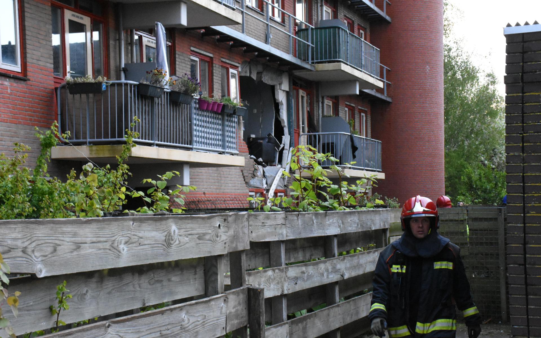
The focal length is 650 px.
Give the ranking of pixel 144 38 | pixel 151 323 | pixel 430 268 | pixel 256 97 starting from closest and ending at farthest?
1. pixel 151 323
2. pixel 430 268
3. pixel 144 38
4. pixel 256 97

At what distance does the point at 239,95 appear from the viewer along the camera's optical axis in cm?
1738

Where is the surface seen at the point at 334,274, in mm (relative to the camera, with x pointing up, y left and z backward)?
(-1101, -663, -6730)

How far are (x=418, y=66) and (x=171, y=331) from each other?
84.8ft

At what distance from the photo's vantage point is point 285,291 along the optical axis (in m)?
5.63

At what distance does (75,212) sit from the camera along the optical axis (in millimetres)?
6301

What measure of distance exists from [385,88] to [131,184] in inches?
665

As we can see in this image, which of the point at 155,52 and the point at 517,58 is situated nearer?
the point at 517,58

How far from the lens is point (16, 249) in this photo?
8.77 ft

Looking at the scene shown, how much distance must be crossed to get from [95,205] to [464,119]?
124ft

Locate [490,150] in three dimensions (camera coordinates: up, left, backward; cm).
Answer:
(117, -1403, -4138)

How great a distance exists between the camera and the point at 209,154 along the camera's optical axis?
13578mm

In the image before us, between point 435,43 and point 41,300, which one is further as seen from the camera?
point 435,43

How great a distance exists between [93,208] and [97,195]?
347 millimetres

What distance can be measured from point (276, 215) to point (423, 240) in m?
1.23

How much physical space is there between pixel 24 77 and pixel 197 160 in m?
3.81

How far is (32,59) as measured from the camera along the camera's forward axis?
1073cm

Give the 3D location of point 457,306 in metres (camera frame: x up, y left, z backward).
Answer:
(-1.14, -1.54, -5.34)

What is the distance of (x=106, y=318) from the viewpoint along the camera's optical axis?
375 centimetres

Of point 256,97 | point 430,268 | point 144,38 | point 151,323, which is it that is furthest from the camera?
point 256,97

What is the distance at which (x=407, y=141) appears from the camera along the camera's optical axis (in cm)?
2794

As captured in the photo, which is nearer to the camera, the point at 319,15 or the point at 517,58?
the point at 517,58

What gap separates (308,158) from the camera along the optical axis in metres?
7.82
